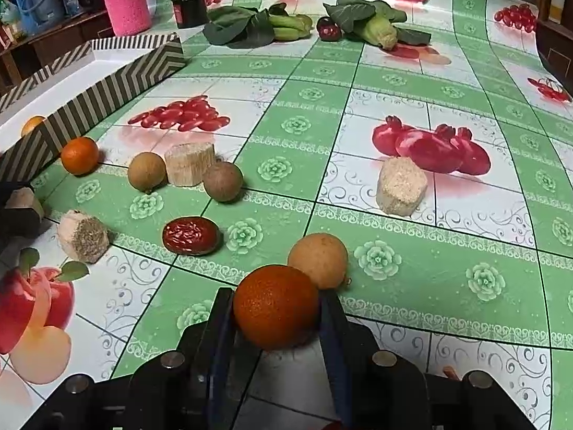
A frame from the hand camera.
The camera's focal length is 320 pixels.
Question: Is it false or true that the tan round fruit at column 317, row 260 lies on the side of the red date opposite the right?
Answer: False.

Question: Tap the tan round fruit at column 317, row 260 on its right side, camera view. Does the tan round fruit at column 317, row 260 end up closer or farther, relative to the red date?
Answer: Closer.

